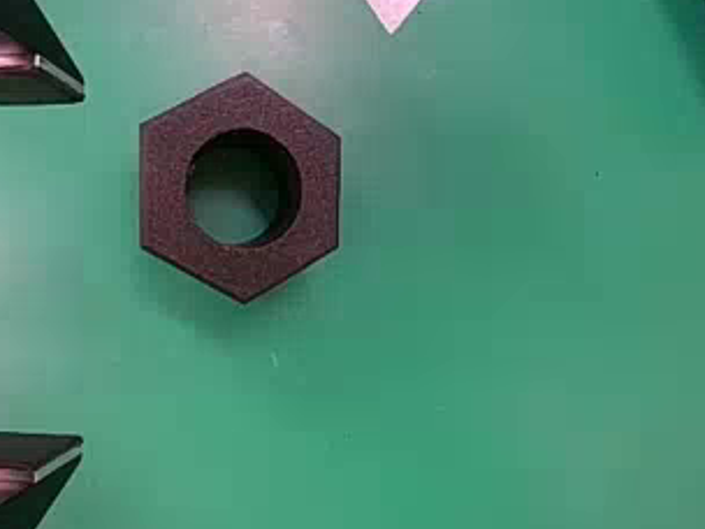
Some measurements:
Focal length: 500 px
| the nut at pixel 237,112 width, estimated (centimetres) | 8.4 |
| viewer distance to the nut at pixel 237,112 (centimetres) | 21.1 |
